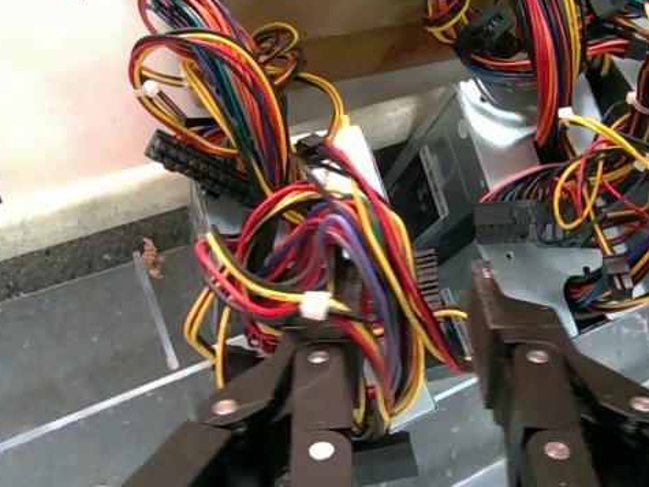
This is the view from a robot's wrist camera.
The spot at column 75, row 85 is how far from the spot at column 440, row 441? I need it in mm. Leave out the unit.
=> 390
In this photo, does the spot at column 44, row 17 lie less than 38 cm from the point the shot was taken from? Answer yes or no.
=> No.
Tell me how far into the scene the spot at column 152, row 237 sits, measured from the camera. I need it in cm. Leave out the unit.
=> 39.6
